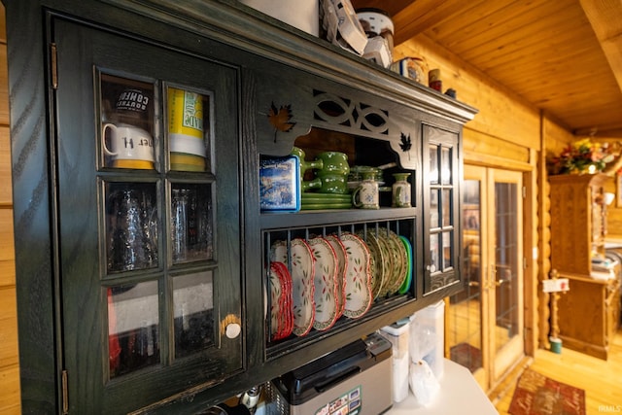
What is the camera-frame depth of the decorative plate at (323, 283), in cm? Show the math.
Opposite edges: (319, 236), (325, 330)
Actual size across the line of sight ≈ 27.5 cm
Size in the image = √((325 − 319)² + (330 − 236)²) = 94 px
Focal length ≈ 290 px
Distance = focal length × actual size ÷ size in the image = 290 × 27.5 ÷ 94 = 84.8 cm
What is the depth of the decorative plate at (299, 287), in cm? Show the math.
Opposite edges: (278, 241), (305, 335)
Actual size across the line of sight ≈ 27.7 cm
Size in the image = √((305 − 278)² + (335 − 241)²) = 98 px
Distance = focal length × actual size ÷ size in the image = 290 × 27.7 ÷ 98 = 82.0 cm
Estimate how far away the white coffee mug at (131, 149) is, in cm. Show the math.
Opposite edges: (101, 145), (153, 145)
Actual size across the line of sight ≈ 9.5 cm
Size in the image = 153 − 101 = 52 px
Distance = focal length × actual size ÷ size in the image = 290 × 9.5 ÷ 52 = 53.0 cm
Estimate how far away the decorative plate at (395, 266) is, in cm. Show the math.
Opposite edges: (388, 230), (392, 294)
Actual size across the line of sight ≈ 23.0 cm
Size in the image = √((392 − 388)² + (294 − 230)²) = 64 px
Distance = focal length × actual size ÷ size in the image = 290 × 23.0 ÷ 64 = 104.2 cm
